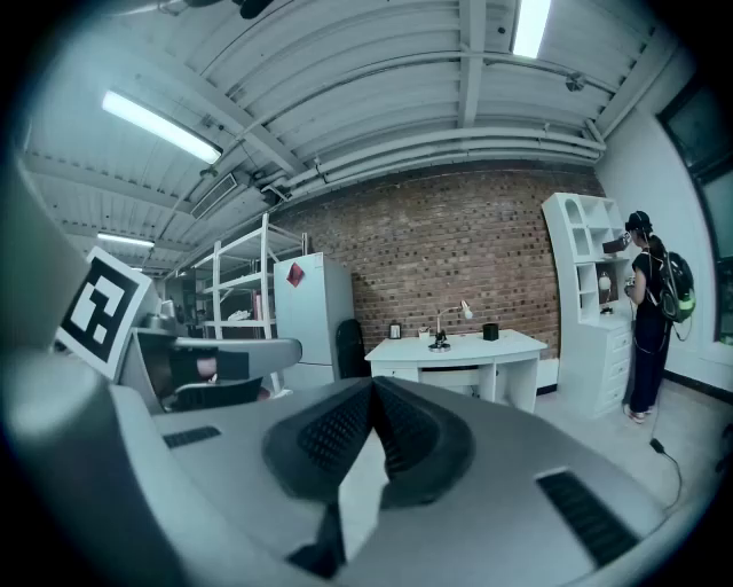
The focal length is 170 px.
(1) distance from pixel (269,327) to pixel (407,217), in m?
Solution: 1.66m
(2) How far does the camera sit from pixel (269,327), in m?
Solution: 1.34m
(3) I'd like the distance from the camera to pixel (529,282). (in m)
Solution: 1.30m
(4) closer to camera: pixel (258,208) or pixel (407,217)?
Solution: pixel (407,217)
